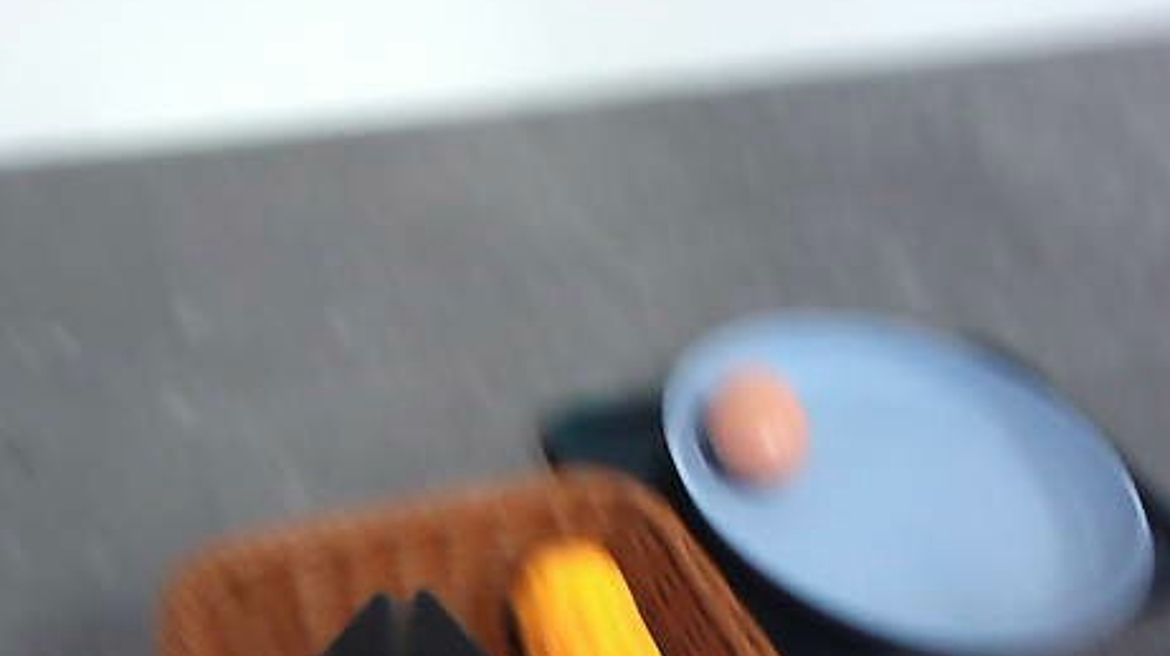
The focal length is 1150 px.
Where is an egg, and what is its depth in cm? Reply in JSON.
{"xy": [758, 436], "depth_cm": 52.5}
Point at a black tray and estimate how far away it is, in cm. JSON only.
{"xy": [614, 434], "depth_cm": 57.2}
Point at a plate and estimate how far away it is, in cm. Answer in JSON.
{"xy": [961, 517], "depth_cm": 53.4}
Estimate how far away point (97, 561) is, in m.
0.497
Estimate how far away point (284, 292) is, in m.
0.665
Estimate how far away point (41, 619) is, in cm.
47.1
